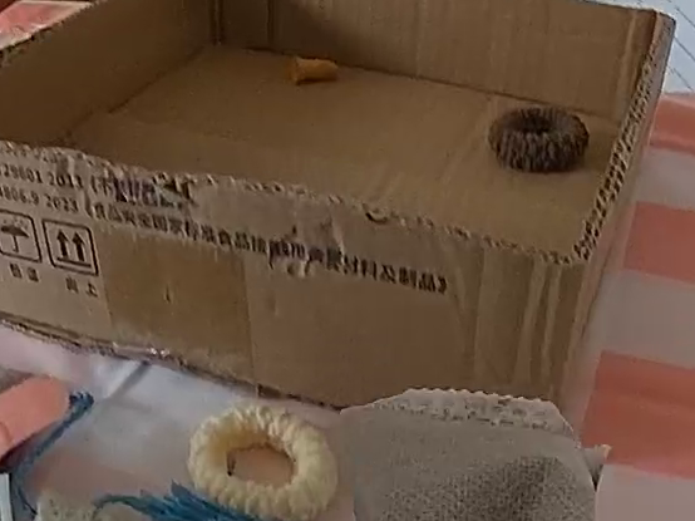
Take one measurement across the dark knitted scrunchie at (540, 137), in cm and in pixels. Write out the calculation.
Actual size ≈ 4.6 cm
Edges: (487, 139), (588, 139)
Size in pixels = 588 - 487 = 101 px
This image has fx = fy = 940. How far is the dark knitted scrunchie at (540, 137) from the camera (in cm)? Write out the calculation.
Depth = focal length · actual size / size in pixels = 940 · 4.6 / 101 = 42.8 cm
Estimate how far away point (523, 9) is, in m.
0.45
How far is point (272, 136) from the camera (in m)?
0.42
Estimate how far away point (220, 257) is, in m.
0.27
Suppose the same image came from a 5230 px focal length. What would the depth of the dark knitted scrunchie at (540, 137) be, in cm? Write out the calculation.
Depth = focal length · actual size / size in pixels = 5230 · 4.6 / 101 = 238.2 cm
